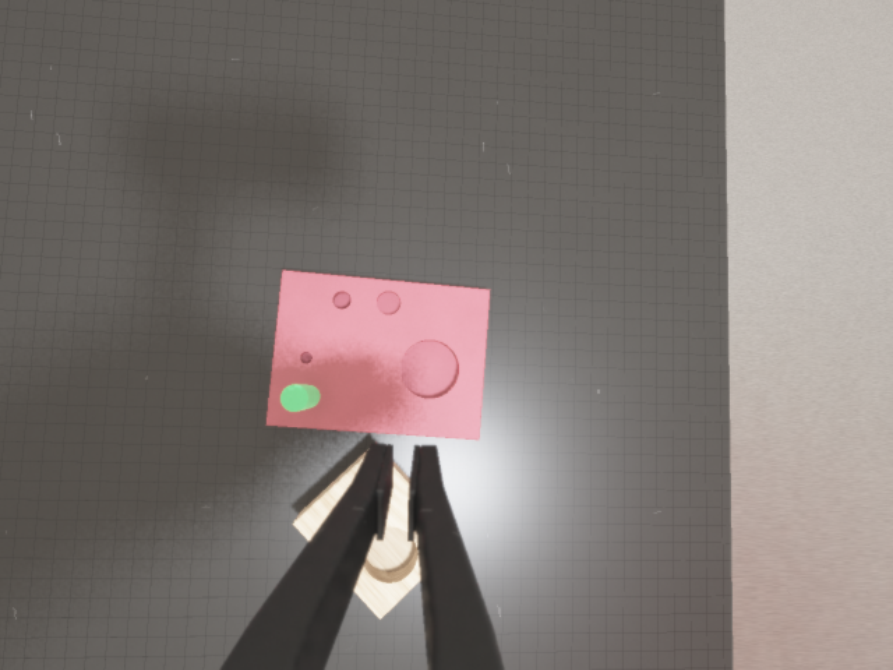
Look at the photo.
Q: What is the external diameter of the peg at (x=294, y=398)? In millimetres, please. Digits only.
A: 12
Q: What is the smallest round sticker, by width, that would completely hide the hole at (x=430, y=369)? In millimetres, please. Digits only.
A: 30
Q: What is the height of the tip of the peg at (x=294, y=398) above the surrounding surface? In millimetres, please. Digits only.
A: 45
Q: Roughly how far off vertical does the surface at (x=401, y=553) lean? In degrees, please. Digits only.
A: 90
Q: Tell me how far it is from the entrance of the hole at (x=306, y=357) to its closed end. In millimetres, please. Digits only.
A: 6
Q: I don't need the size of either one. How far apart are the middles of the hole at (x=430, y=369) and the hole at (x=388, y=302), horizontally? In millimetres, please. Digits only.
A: 40
